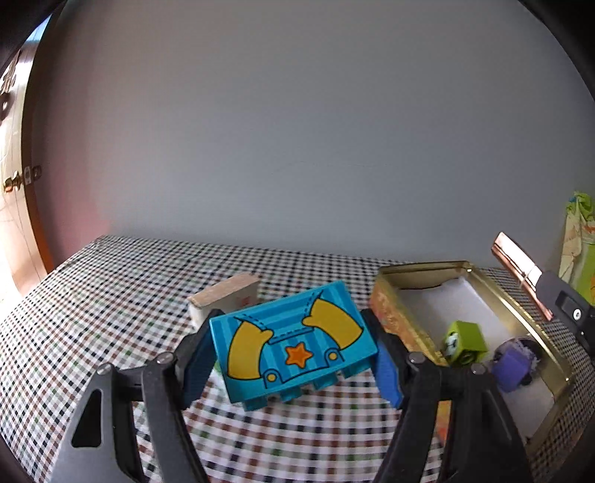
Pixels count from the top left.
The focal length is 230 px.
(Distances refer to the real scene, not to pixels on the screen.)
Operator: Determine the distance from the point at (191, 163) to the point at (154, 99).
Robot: Around 0.182 m.
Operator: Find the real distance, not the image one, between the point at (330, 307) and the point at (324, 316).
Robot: Around 0.006 m.
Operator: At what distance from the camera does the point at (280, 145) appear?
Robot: Around 0.380 m.
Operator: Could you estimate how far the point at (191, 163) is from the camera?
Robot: Around 0.407 m.
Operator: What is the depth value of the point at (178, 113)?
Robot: Around 0.357 m.
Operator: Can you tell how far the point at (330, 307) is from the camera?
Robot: Around 0.107 m.
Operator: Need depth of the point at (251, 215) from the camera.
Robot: Around 0.448 m.
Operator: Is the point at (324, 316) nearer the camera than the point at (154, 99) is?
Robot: Yes.
